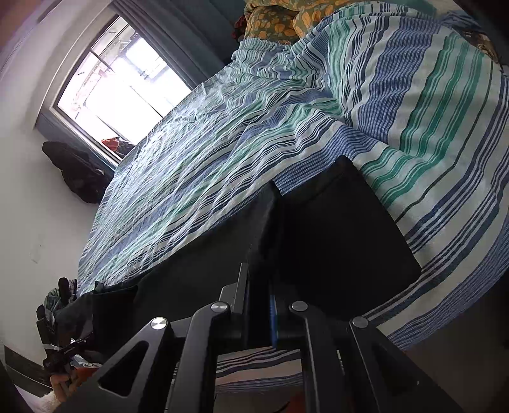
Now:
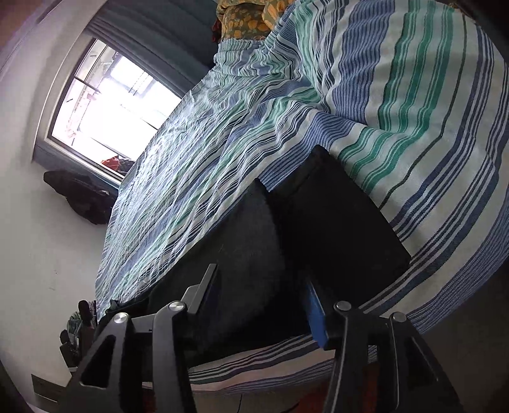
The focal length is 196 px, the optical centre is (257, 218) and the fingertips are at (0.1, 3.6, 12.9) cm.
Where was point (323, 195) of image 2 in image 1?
[345, 203]
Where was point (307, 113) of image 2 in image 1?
[331, 124]
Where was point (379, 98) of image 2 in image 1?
[404, 122]
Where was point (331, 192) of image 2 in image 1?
[354, 201]
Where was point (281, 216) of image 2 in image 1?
[292, 219]
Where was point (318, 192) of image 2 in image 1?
[341, 199]
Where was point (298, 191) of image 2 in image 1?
[317, 196]
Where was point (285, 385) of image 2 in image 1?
[284, 385]
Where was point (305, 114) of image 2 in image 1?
[329, 124]
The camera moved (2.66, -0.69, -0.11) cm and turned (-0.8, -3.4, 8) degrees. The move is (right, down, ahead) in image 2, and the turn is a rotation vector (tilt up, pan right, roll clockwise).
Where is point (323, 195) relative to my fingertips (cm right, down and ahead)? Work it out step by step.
In image 1: (345, 203)
Lens distortion: too large to triangulate
Depth: about 14.2 cm
Right of the camera: about 5.0 cm
Down from the camera: about -1.8 cm
Offset = (right, down, depth) - fingertips = (5.0, -1.8, 14.2) - (0.1, 3.6, 12.9) = (4.9, -5.4, 1.3) cm
Would the fingertips close on that exact spot? no
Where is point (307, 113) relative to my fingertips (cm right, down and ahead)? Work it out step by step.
In image 1: (331, 124)
Lens distortion: too large to triangulate
Depth: about 20.2 cm
Right of the camera: about 5.9 cm
Down from the camera: about -12.4 cm
Offset = (right, down, depth) - fingertips = (5.9, -12.4, 20.2) - (0.1, 3.6, 12.9) = (5.8, -16.0, 7.3) cm
Would the fingertips close on that exact spot? no
